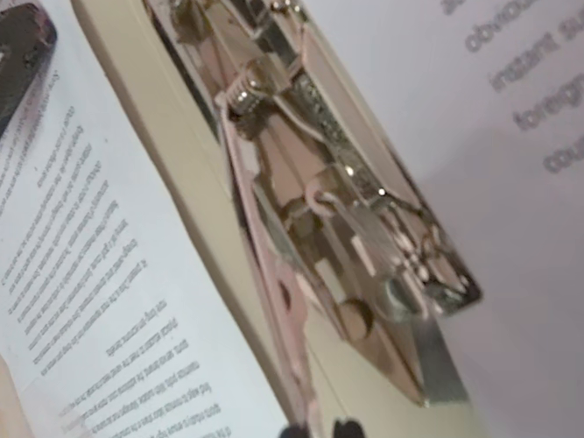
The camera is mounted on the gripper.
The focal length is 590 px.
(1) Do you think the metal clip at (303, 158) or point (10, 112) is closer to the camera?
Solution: The metal clip at (303, 158) is in front.
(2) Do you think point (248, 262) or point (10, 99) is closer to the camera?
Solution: Point (248, 262) is in front.
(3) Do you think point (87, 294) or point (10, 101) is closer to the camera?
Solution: Point (10, 101) is in front.
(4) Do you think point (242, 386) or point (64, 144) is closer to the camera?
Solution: Point (242, 386) is in front.
